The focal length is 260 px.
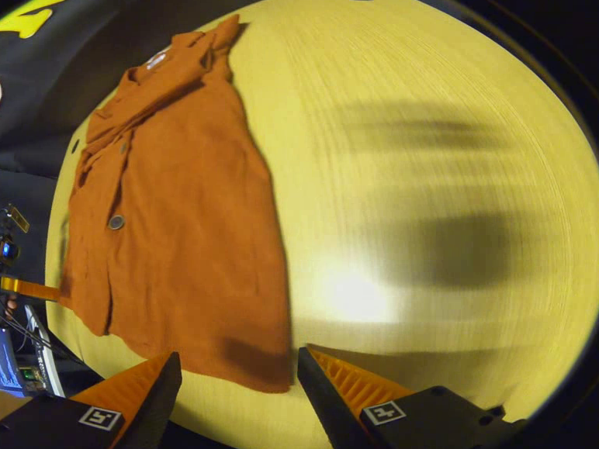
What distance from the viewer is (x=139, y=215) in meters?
0.221

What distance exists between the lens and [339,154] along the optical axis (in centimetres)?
16.3

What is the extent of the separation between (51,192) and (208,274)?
107.7cm

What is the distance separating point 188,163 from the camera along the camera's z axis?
0.673ft

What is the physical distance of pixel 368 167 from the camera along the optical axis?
0.502 feet

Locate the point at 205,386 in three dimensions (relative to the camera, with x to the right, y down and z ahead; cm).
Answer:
(-7.0, 15.3, 15.5)

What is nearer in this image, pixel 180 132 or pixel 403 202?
pixel 403 202

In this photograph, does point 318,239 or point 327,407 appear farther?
point 318,239

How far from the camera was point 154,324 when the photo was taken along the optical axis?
0.578 feet

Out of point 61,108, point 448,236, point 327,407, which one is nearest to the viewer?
point 327,407

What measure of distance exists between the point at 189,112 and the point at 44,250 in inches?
44.18

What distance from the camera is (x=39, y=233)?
63.0 cm

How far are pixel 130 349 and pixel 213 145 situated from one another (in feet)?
0.822

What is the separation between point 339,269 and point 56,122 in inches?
37.16

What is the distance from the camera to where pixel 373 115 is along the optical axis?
0.158m

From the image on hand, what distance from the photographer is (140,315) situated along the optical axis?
7.33 inches

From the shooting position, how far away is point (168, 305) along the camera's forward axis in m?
0.174

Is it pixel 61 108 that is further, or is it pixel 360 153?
pixel 61 108

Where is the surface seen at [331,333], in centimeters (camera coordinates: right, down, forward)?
(2.3, 7.3, 13.7)

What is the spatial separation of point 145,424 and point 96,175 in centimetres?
42.6

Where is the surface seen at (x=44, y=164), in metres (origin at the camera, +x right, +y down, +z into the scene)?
(-0.977, -0.324, 0.571)

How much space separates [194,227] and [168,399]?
0.142 meters

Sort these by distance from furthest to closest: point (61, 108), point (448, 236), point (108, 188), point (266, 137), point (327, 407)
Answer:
point (61, 108), point (108, 188), point (266, 137), point (448, 236), point (327, 407)
